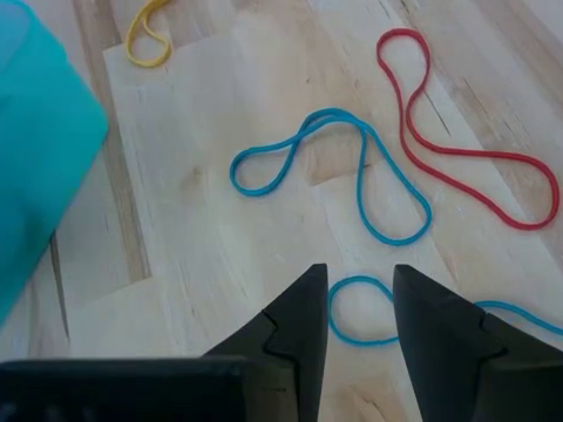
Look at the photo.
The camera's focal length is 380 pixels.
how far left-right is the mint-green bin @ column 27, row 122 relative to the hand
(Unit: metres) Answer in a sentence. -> Lining my fingers up with the mint-green bin @ column 27, row 122 takes a sideways move of 0.140m to the left.
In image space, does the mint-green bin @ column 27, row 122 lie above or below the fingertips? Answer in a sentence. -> The mint-green bin @ column 27, row 122 appears above the fingertips in the photo.
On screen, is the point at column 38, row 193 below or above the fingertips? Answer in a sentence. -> The point at column 38, row 193 appears above the fingertips in the frame.
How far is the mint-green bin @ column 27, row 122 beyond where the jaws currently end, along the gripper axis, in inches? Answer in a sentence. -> Along the tool axis, the mint-green bin @ column 27, row 122 sits beyond the tool tip by 2.7in.
